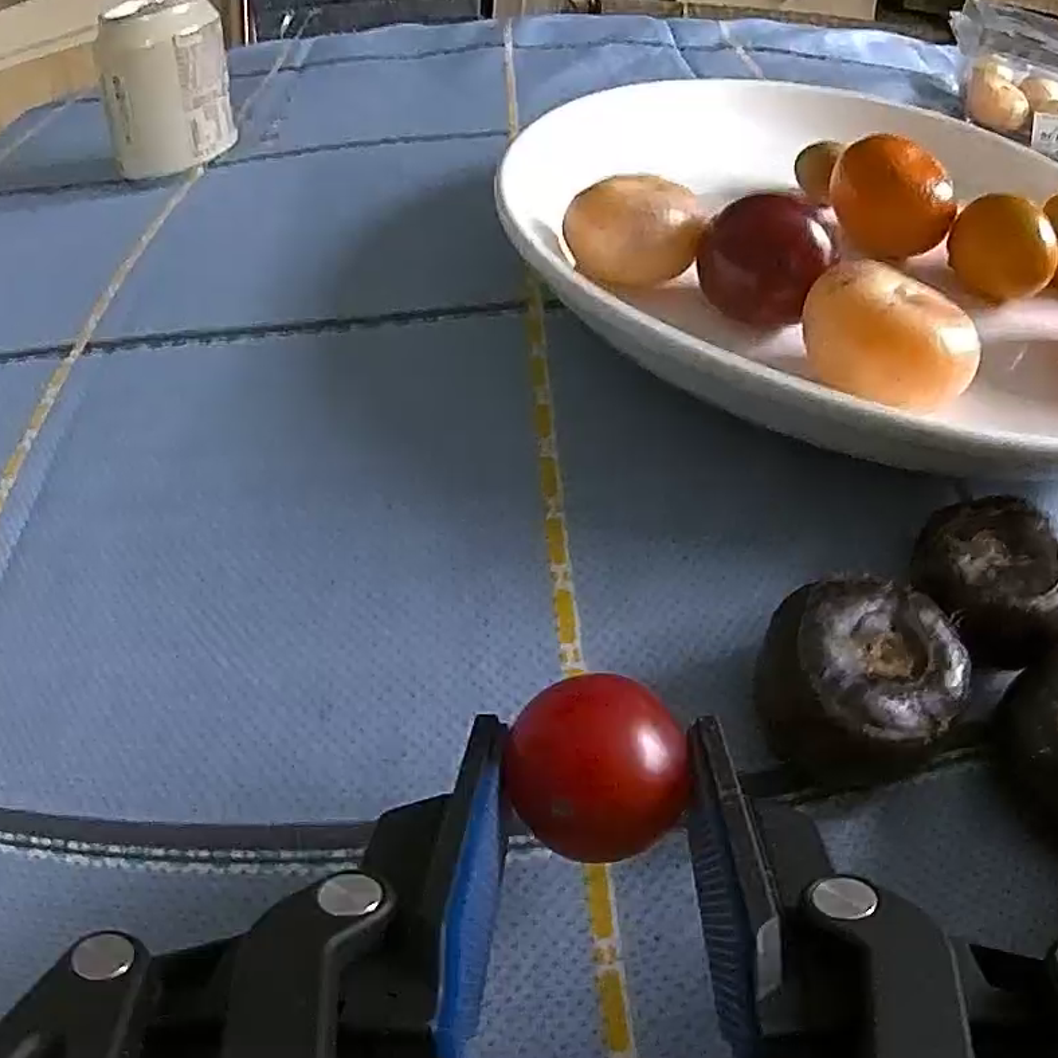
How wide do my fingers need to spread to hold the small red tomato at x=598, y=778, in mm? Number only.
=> 25
